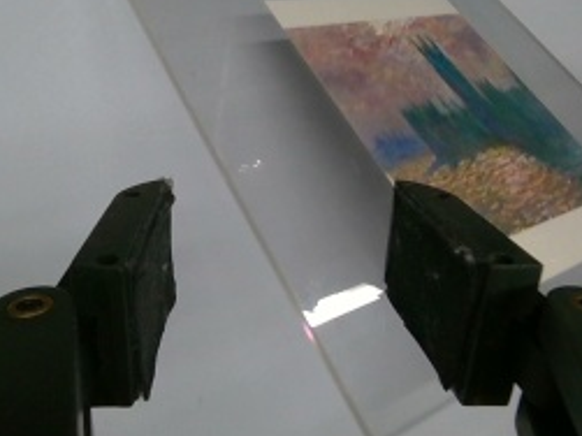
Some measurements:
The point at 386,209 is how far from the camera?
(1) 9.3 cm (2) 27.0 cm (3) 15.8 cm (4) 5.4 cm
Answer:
(2)
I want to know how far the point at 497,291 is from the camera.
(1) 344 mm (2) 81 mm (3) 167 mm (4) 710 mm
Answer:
(2)
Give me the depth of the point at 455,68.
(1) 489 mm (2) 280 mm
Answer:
(2)
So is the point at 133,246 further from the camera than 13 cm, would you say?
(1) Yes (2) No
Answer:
(2)
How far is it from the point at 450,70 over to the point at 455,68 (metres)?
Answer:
0.004 m
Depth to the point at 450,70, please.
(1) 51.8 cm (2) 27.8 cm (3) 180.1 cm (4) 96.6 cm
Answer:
(2)
